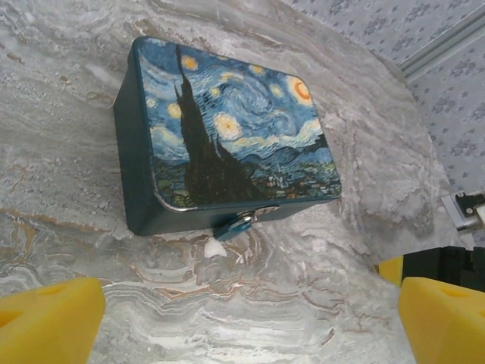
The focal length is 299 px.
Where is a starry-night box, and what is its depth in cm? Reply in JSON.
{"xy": [228, 129], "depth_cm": 21.7}
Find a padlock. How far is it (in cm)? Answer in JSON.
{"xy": [241, 221], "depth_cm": 24.1}
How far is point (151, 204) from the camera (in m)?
0.18
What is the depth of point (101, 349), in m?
0.19
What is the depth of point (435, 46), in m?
0.71
